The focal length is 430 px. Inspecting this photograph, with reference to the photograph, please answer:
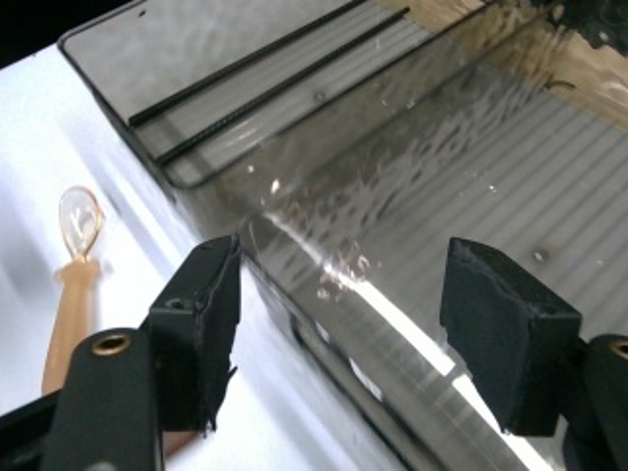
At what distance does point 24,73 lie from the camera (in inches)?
14.07

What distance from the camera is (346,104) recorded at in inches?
8.02

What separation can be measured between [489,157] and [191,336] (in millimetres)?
245

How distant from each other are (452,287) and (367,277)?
0.13 metres

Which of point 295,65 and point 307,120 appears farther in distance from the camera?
point 295,65

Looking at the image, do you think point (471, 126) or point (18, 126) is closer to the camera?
point (471, 126)

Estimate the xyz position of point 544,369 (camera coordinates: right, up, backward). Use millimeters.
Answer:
(38, -22, -72)

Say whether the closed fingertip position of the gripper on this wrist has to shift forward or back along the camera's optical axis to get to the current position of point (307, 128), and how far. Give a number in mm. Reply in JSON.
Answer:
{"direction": "forward", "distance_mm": 82}

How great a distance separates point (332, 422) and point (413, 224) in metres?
0.12

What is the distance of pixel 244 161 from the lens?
0.18 meters

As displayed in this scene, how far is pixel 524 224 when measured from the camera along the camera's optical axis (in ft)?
0.79

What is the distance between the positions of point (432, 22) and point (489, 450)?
0.30 meters

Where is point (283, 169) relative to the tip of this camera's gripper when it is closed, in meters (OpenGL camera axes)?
(-0.020, 0.038, -0.090)

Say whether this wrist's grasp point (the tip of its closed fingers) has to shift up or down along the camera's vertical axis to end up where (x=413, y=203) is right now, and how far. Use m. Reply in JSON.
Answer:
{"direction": "up", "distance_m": 0.026}

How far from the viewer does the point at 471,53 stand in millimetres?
249

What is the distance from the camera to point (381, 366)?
20.5 cm

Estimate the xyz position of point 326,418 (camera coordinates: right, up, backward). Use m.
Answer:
(0.006, -0.084, -0.195)

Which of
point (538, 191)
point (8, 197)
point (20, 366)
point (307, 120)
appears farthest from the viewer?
point (8, 197)

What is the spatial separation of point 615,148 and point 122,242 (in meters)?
0.30

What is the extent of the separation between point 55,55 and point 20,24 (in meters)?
0.07

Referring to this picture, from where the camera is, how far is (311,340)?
169 mm

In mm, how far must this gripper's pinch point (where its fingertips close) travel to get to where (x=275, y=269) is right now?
94

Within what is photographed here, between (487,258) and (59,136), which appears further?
(59,136)

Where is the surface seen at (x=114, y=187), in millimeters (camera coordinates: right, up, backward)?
(-134, 32, -281)

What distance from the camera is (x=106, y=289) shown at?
9.50 inches

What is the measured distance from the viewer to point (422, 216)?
24.7 centimetres

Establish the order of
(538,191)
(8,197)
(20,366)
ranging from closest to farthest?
(20,366) < (538,191) < (8,197)
